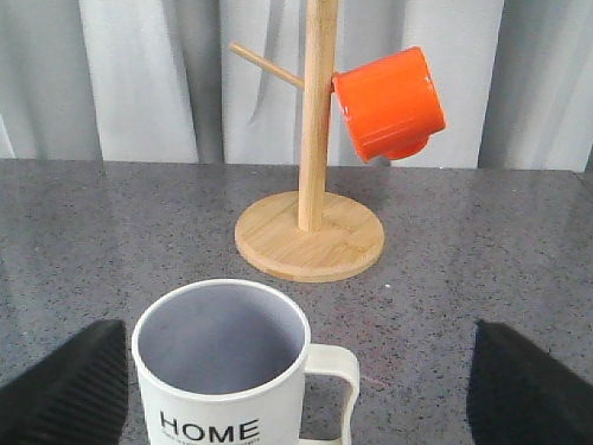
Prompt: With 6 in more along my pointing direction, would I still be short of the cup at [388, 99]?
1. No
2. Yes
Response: 2

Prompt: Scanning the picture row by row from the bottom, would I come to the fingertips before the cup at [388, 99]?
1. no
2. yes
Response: 2

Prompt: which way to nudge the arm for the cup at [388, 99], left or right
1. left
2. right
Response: 2

